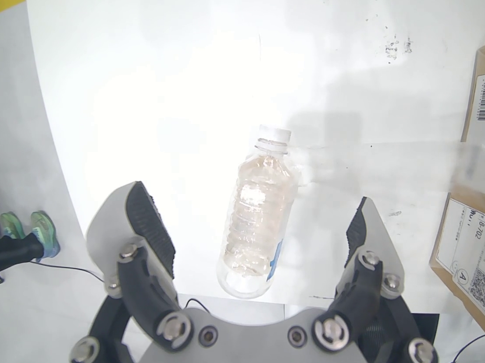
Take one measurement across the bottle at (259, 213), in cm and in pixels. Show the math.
Physical size ≈ 18.4 cm
Endpoints: (240, 298), (279, 129)
Size in pixels = √((279 − 240)² + (298 − 129)²) = 173 px
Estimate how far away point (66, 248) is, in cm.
115.7
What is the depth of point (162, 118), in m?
0.238
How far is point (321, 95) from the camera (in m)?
0.207
